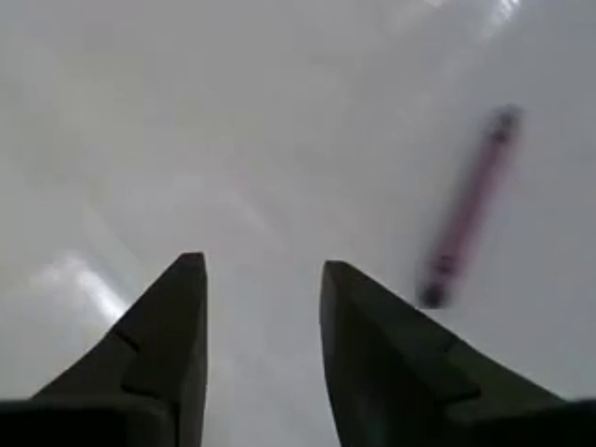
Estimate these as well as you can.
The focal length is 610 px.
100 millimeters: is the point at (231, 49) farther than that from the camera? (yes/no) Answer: Yes.
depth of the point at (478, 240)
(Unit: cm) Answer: Maybe 23 centimeters.
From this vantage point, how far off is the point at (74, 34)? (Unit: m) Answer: Its depth is about 0.20 meters.
